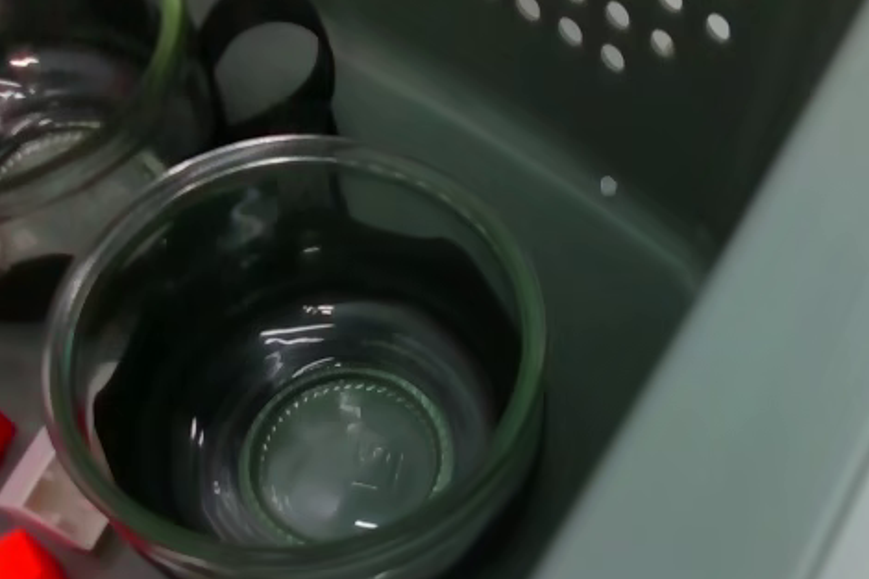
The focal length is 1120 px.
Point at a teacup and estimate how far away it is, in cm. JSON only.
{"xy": [298, 374], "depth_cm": 21.3}
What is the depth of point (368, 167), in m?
0.19
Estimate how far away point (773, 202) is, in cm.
5.7
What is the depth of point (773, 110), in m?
0.20
